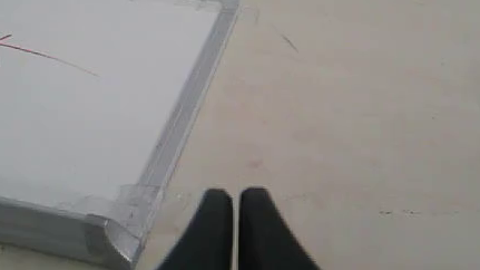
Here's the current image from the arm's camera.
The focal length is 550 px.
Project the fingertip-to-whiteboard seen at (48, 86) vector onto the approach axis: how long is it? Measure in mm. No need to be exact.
About 285 mm.

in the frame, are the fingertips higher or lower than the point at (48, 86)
Lower.

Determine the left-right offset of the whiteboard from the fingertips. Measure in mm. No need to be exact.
Left: 142 mm.

